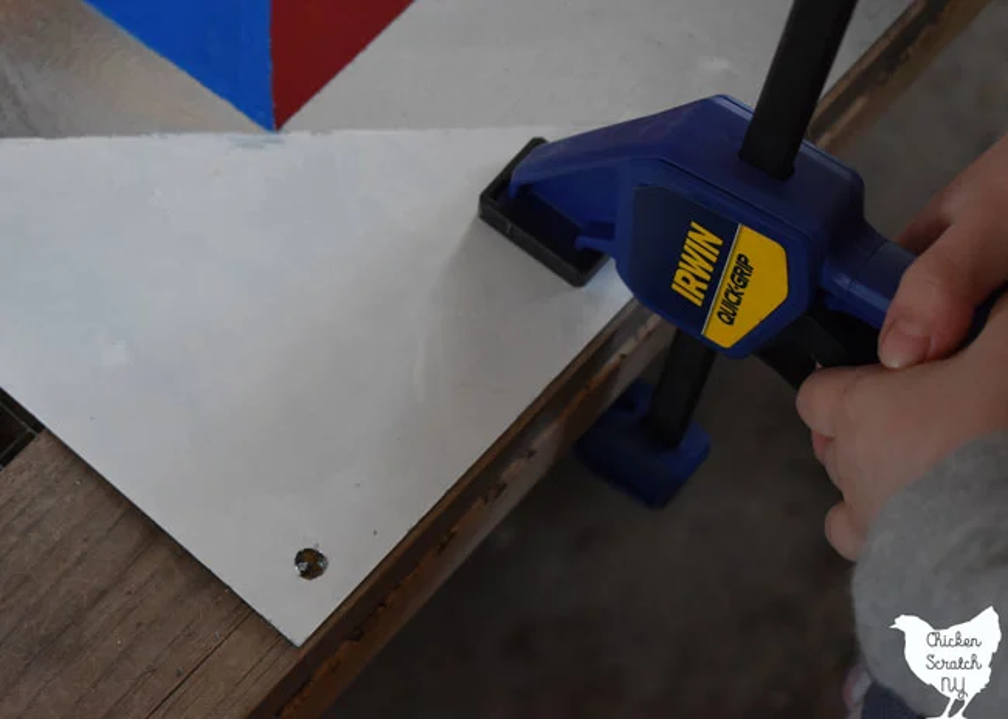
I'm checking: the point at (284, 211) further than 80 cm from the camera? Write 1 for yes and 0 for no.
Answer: 0
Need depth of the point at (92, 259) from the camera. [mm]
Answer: It's roughly 474 mm from the lens.
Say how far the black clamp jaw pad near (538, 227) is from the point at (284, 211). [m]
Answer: That's roughly 0.078 m.
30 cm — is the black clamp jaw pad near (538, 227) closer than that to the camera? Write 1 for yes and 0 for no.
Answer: 0
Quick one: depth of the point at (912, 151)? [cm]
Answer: It's 69.2 cm away.
